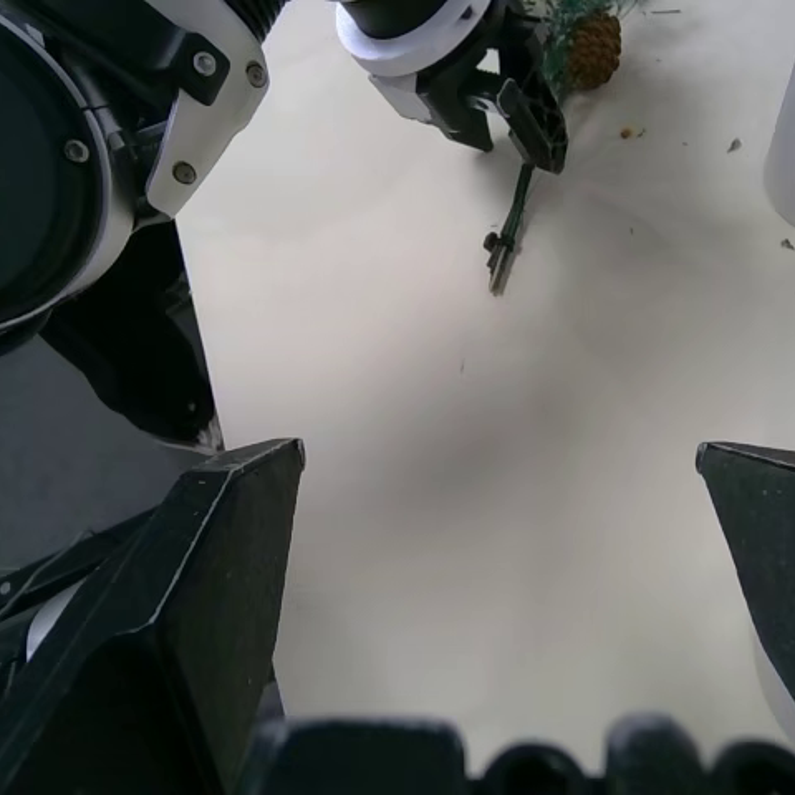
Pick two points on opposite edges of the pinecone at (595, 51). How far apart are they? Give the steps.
Physical size ≈ 2.6 cm
Edge pixels: (568, 51), (620, 51)
Size in the image = 620 − 568 = 52 px
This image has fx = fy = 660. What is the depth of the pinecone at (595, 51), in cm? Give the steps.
Depth = focal length × physical size ÷ size in the image = 660 × 2.6 ÷ 52 = 33.0 cm
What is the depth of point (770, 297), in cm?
27.0
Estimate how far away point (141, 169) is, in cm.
16.6
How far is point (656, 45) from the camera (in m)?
0.338
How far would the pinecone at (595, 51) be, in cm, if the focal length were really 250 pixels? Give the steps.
Depth = focal length × physical size ÷ size in the image = 250 × 2.6 ÷ 52 = 12.5 cm
